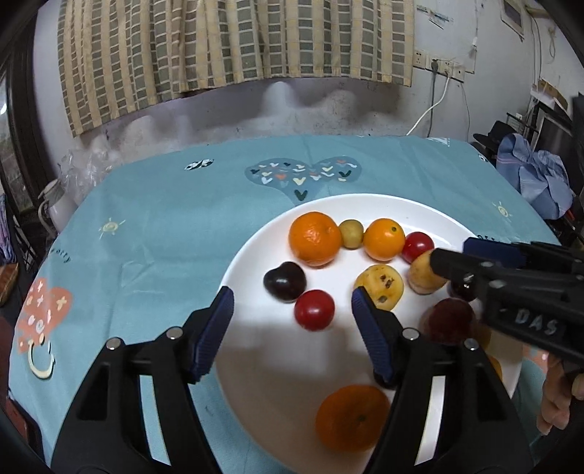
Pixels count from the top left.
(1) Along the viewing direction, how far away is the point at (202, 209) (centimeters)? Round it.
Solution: 26 centimeters
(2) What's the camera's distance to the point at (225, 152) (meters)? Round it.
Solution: 0.38 meters
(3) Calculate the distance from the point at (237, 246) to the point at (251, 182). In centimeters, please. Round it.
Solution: 11 centimeters
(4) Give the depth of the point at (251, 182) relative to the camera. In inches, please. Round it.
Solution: 11 inches
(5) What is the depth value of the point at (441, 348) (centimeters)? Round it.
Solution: 6 centimeters
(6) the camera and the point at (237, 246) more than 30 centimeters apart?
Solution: Nope
